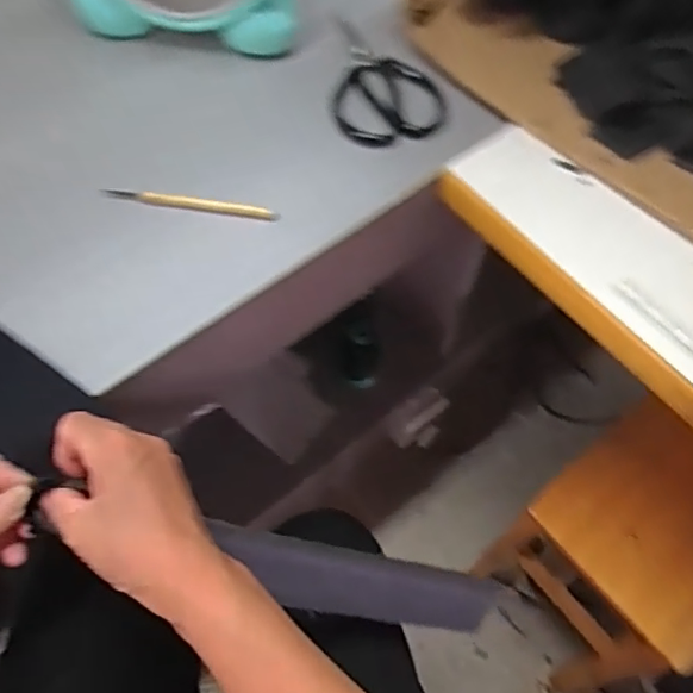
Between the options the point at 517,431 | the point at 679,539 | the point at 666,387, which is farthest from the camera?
the point at 517,431

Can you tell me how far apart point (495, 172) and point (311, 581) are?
1.256 feet

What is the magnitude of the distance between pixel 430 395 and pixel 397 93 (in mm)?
539

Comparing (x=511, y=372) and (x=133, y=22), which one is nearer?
(x=133, y=22)

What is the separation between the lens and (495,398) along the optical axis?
133.4 cm

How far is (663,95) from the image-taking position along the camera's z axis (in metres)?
0.578

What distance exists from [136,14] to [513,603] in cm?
96.4

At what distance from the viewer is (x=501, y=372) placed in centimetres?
131.8

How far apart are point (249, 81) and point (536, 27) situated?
29.4cm

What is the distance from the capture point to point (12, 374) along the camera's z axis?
0.497m

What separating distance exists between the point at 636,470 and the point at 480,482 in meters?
0.428

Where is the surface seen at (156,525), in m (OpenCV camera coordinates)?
(-0.100, 0.094, 0.356)

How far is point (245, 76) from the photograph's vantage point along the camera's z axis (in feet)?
2.191

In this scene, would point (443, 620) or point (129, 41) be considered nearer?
point (443, 620)

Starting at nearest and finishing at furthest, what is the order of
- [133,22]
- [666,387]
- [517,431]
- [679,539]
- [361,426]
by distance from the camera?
1. [666,387]
2. [133,22]
3. [679,539]
4. [361,426]
5. [517,431]

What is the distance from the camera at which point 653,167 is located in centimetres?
58.6

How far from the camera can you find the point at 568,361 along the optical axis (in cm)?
132.0

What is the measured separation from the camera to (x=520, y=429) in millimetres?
1215

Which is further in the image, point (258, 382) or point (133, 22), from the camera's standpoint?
point (258, 382)

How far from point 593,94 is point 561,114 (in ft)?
0.126

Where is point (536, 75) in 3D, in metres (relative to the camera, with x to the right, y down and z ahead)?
(0.180, -0.256, 0.643)

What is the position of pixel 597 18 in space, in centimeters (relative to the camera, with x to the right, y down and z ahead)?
(24.1, -31.5, 65.4)

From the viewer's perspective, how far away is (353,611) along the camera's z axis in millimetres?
497
